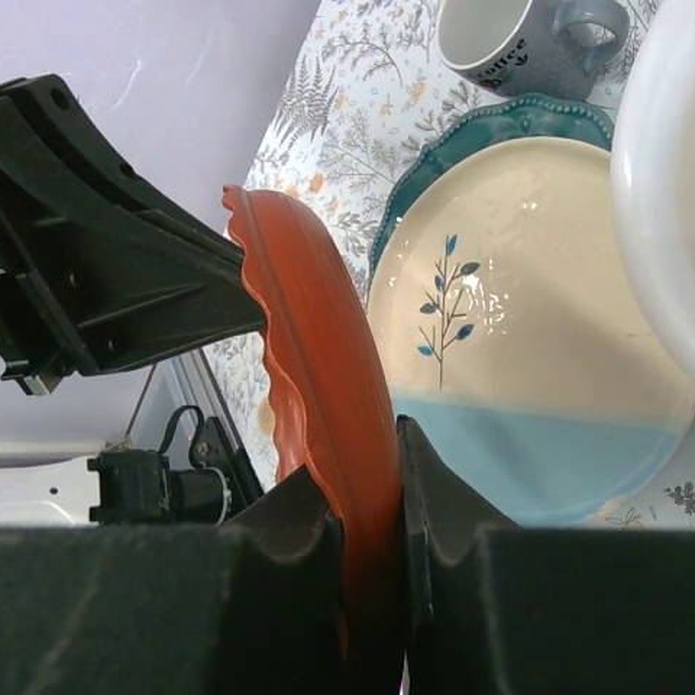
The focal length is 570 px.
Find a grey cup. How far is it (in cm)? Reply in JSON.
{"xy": [523, 35], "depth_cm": 28.6}
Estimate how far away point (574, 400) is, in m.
0.28
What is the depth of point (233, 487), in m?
0.61
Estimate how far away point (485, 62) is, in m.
0.30
